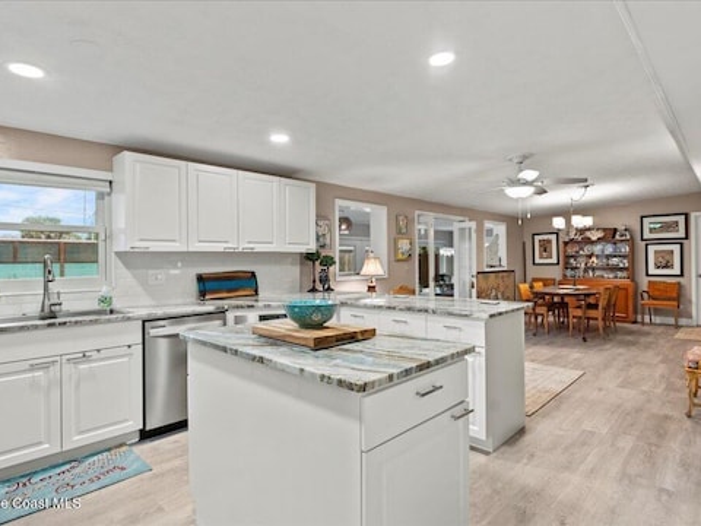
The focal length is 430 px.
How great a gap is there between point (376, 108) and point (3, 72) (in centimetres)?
208

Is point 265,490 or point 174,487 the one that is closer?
point 265,490

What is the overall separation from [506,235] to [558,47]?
737cm

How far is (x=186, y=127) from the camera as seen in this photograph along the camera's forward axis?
10.9 ft

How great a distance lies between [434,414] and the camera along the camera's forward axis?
150 cm

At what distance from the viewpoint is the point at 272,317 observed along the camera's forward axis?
3.82m

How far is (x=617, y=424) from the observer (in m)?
3.05

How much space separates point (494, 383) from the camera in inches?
108

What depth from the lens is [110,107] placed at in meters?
2.92

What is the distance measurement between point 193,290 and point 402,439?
10.8 feet

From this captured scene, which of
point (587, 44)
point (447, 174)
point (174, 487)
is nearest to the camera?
point (587, 44)

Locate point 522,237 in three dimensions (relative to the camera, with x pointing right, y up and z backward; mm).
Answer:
(3956, 583, -9436)

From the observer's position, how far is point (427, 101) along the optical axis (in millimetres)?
2744

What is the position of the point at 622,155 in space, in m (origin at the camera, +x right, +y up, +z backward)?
(2.76, 1.08, -4.08)

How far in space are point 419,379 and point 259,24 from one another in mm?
1636

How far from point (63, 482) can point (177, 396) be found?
834mm

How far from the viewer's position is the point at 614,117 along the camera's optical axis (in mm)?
2969

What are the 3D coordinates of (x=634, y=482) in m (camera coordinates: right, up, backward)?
(1.60, -1.24, -2.26)

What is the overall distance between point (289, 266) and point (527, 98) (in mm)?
3124

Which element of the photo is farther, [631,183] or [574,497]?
[631,183]

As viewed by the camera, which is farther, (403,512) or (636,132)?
(636,132)

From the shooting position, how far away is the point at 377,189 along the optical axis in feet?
19.1

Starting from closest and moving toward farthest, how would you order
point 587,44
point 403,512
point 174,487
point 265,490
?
point 403,512, point 265,490, point 587,44, point 174,487
